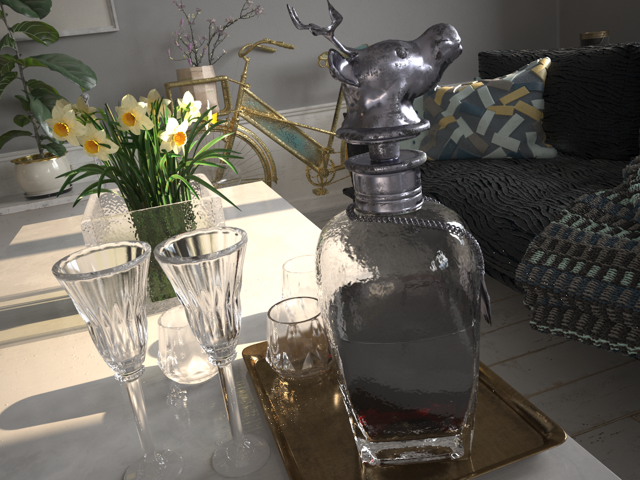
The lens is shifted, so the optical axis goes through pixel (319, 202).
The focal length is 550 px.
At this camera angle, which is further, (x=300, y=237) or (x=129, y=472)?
(x=300, y=237)

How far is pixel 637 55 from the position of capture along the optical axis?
1.77 metres

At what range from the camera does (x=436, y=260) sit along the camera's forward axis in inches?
17.2

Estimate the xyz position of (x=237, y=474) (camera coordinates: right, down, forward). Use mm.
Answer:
(-77, 256, 520)

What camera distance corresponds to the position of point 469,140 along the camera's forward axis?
6.83ft

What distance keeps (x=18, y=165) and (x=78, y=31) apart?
695mm

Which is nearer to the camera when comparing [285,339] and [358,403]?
[358,403]

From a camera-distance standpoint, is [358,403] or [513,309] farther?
[513,309]

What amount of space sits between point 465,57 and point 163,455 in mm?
3149

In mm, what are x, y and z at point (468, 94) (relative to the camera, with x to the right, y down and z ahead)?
(568, -414, 2116)

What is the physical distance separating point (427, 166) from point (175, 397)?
1.64 metres

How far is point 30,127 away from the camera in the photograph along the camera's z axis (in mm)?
2665

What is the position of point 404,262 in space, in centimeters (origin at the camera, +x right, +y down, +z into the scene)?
(7, 5, 43)

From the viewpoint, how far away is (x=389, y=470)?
0.50 metres

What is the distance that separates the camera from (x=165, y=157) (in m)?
0.86

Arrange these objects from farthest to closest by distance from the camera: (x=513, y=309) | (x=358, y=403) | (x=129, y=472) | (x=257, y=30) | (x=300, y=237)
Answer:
(x=257, y=30)
(x=513, y=309)
(x=300, y=237)
(x=129, y=472)
(x=358, y=403)

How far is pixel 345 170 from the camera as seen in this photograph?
3.22 m

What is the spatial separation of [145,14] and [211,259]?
2.58 m

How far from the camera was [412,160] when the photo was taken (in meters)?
0.45

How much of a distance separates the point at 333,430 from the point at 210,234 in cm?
24

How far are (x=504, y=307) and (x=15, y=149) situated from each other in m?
2.32

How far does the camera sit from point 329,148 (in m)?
2.85

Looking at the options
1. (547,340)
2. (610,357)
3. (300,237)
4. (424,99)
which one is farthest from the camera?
(424,99)
